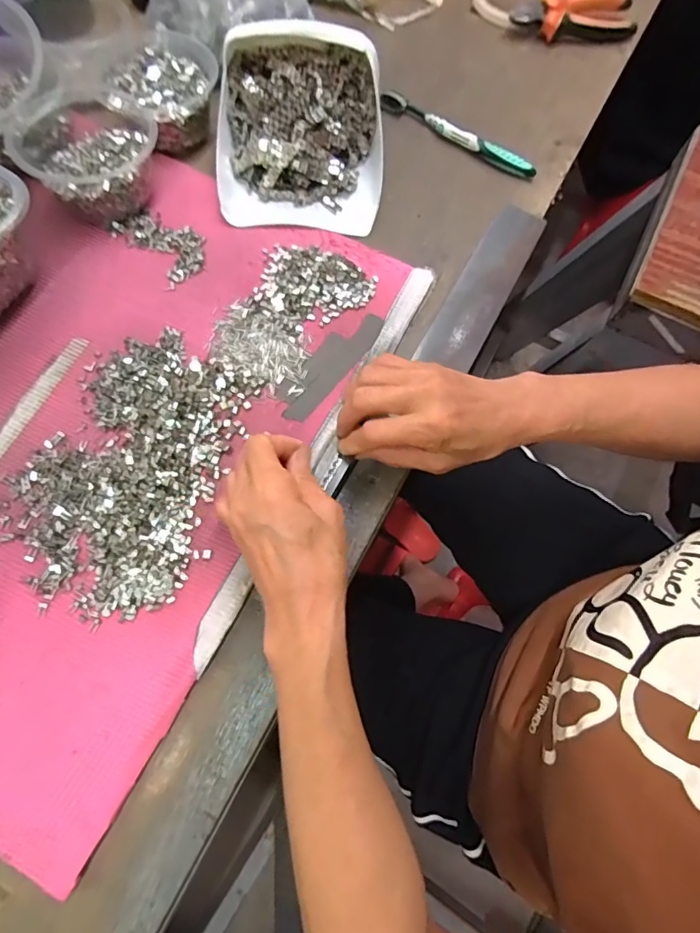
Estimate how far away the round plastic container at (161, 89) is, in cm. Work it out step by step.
Edge pixels: (122, 38), (205, 141)
Physical span across the line of sight ≈ 13.1 cm
Apparent span = √((205 - 122)² + (141 - 38)²) = 132 px
Focal length ≈ 490 px
Distance from the camera = focal length · physical span / apparent span = 490 · 13.1 / 132 = 48.6 cm
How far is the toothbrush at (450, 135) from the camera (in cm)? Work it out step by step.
Edge pixels: (380, 96), (535, 175)
Physical span across the line of sight ≈ 18.4 cm
Apparent span = √((535 - 380)² + (175 - 96)²) = 174 px
Distance from the camera = focal length · physical span / apparent span = 490 · 18.4 / 174 = 51.8 cm
